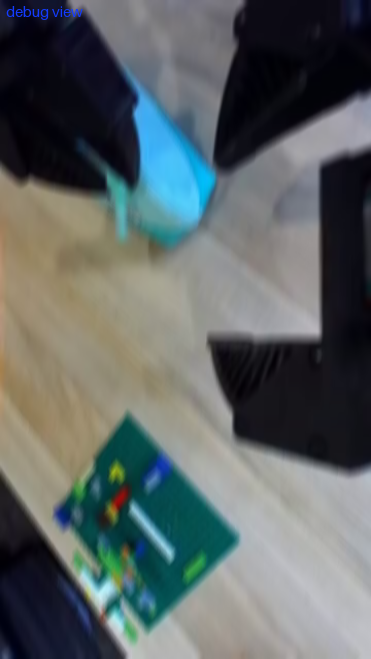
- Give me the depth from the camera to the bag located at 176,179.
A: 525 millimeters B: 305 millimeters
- B: 305 millimeters
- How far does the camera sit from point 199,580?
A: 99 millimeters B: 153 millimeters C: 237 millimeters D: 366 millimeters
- D: 366 millimeters
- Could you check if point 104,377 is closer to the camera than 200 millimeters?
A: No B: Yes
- A: No
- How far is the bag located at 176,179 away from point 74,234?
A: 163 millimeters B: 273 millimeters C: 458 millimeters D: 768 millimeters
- A: 163 millimeters
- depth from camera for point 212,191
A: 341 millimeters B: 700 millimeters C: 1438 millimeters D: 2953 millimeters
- A: 341 millimeters
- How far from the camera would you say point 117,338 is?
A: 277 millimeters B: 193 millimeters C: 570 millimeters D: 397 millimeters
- D: 397 millimeters
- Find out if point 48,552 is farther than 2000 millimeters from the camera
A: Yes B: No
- B: No
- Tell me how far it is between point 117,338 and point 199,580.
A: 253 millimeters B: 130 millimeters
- A: 253 millimeters
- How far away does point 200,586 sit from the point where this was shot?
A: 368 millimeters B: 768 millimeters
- A: 368 millimeters
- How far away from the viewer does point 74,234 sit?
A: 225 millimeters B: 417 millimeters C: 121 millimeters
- B: 417 millimeters
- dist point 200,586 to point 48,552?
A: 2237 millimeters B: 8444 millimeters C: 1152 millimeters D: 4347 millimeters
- C: 1152 millimeters
